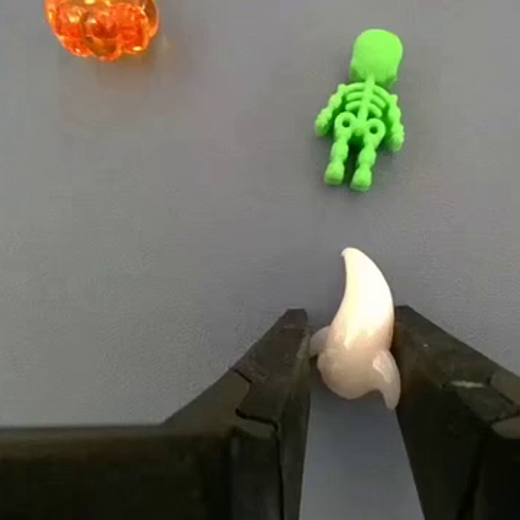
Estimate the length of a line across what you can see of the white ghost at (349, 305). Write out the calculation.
Actual size ≈ 3.3 cm
Edges: (345, 249), (358, 397)
Apparent size = √((358 − 345)² + (397 − 249)²) = 149 px
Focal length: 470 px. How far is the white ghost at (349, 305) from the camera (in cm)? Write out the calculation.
Depth = focal length × actual size ÷ apparent size = 470 × 3.3 ÷ 149 = 10.4 cm
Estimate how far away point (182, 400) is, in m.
0.11
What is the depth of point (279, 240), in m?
0.11
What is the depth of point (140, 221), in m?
0.11
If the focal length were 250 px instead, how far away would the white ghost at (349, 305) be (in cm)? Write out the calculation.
Depth = focal length × actual size ÷ apparent size = 250 × 3.3 ÷ 149 = 5.5 cm
